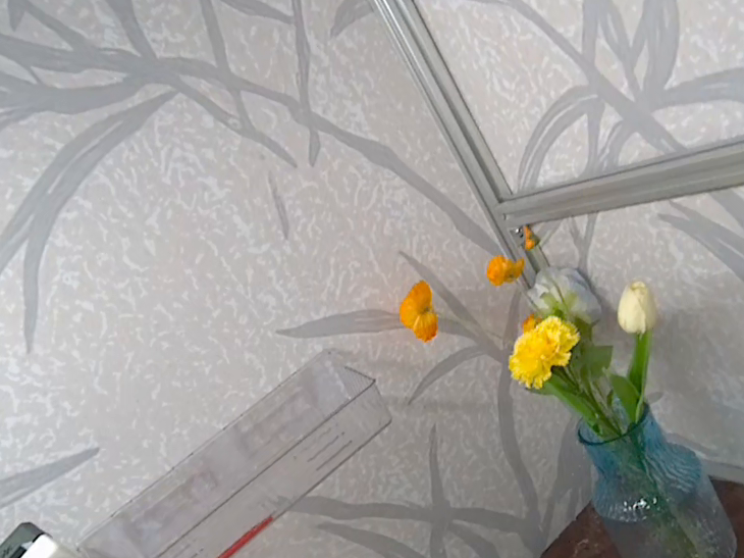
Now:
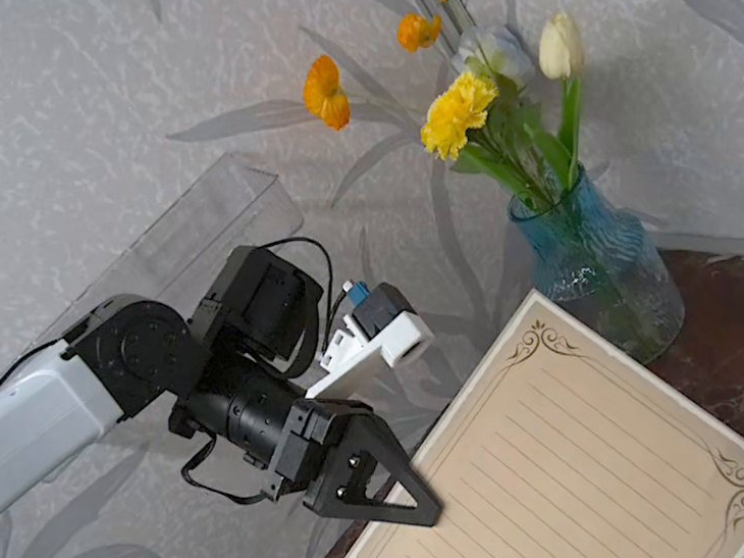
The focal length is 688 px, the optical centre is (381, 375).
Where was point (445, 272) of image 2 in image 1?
[504, 472]
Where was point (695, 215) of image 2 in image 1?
[743, 451]
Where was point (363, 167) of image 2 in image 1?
[439, 372]
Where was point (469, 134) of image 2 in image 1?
[553, 369]
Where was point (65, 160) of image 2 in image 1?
[190, 344]
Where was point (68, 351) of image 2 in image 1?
moved
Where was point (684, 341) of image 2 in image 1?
out of view
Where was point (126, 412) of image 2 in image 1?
moved
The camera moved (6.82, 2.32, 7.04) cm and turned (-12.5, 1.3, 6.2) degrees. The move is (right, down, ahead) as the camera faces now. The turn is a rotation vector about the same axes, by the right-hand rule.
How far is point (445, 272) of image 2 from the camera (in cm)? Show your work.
Same point in image 1: (504, 472)
Lens distortion: small, but non-square pixels can throw off triangulation
Depth by eye ≈ 90.9 cm
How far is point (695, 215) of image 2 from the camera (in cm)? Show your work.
Same point in image 1: (743, 451)
Lens distortion: small, but non-square pixels can throw off triangulation
Depth by eye ≈ 79.3 cm
